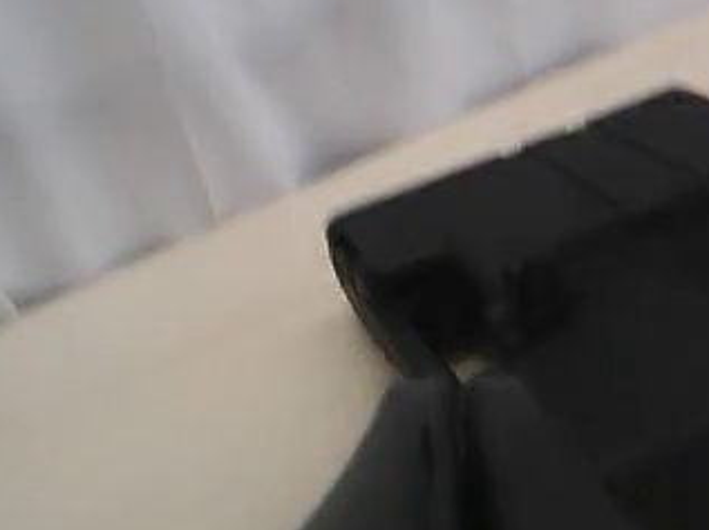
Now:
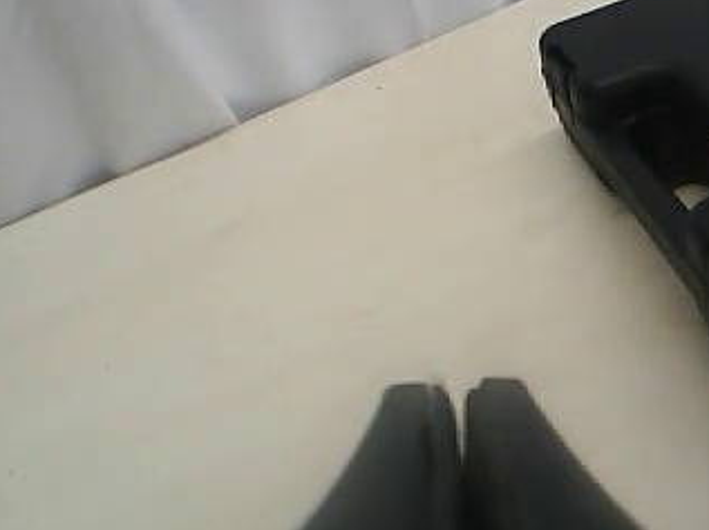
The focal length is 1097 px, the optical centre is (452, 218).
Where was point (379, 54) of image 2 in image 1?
[169, 237]
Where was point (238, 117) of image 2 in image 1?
[17, 307]
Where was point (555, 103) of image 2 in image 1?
[343, 286]
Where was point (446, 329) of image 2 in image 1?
[232, 524]
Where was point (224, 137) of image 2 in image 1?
[3, 328]
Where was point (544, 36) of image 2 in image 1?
[330, 228]
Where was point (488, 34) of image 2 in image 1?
[281, 218]
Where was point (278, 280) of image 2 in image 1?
[55, 482]
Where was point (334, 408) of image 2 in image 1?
out of view
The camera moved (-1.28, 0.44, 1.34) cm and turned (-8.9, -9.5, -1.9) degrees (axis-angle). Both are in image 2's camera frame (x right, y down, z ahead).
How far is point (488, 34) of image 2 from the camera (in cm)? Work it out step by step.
Same point in image 1: (281, 218)
Lens distortion: small
Corrected for the turn = (281, 218) rotated by (8.9, 9.5, 1.9) degrees = (467, 44)
Shift in x = 467 - 488 = -21 px
Pixels from centre = 467 - 452 = 15 px
Depth = (focal length * move right - pixels from centre * move ahead) / shift = (1097 * (-1.28) - 15 * 1.34) / (-21) = (-1404.16 - 20.1) / (-21) = -1424.26 / (-21) = 67.8 cm
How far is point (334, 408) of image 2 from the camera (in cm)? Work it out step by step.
Same point in image 1: out of view, so can't triangulate
Depth ~ 43.1 cm
